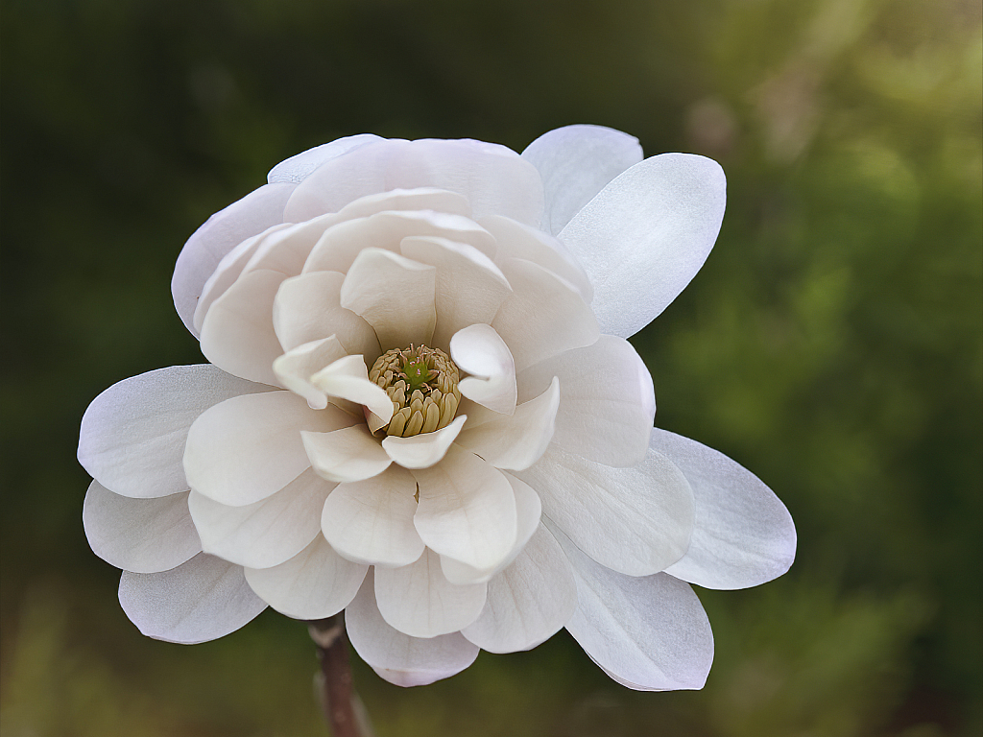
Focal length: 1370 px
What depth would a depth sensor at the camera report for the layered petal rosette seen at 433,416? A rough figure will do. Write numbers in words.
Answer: twenty centimetres
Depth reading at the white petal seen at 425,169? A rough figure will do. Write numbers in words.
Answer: eighteen centimetres
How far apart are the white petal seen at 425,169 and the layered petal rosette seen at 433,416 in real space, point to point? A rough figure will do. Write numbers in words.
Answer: four centimetres
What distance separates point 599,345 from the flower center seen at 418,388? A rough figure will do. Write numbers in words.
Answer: three centimetres
